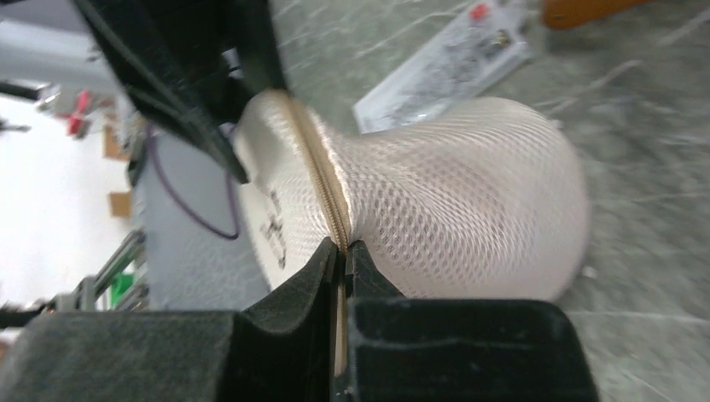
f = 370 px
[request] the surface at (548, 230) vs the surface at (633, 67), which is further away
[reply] surface at (633, 67)
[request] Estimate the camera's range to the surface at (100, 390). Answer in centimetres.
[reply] 3.0
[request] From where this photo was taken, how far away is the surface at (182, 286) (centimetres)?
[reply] 64.9
